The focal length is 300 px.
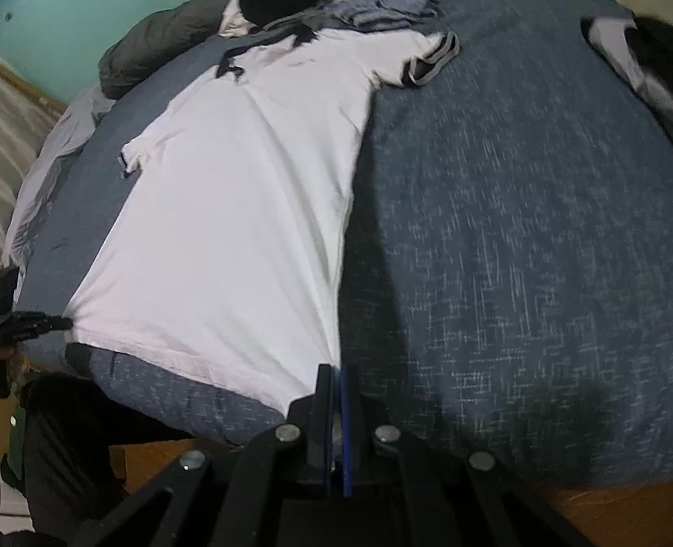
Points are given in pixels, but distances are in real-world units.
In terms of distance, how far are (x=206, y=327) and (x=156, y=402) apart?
12.3 cm

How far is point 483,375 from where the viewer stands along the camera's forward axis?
17.6 cm

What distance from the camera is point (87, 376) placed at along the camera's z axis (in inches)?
14.02

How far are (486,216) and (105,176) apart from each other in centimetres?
86.7

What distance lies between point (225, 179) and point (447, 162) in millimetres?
269

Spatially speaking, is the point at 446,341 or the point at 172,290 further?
the point at 172,290

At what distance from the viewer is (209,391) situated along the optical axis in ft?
0.841

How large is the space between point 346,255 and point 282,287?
61 mm

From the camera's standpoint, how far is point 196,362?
0.869 feet

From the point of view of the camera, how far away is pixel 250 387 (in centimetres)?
23.6

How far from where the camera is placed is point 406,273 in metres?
0.234

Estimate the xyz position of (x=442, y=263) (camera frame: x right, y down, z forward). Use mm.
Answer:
(81, -9, 224)

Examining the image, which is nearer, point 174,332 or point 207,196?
point 174,332

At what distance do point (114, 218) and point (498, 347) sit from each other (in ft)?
2.138

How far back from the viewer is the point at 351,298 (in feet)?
0.797

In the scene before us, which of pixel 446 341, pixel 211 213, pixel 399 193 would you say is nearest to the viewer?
pixel 446 341

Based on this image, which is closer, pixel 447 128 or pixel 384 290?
pixel 384 290

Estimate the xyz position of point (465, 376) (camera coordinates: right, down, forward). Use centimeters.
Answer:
(8.6, 6.7, 18.0)

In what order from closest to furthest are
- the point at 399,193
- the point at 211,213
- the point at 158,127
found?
the point at 399,193 < the point at 211,213 < the point at 158,127

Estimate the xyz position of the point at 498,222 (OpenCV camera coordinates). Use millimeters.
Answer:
(132, -44, 221)

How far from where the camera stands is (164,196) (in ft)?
1.360

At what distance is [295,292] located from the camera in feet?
0.825

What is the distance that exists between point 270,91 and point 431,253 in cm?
39.8
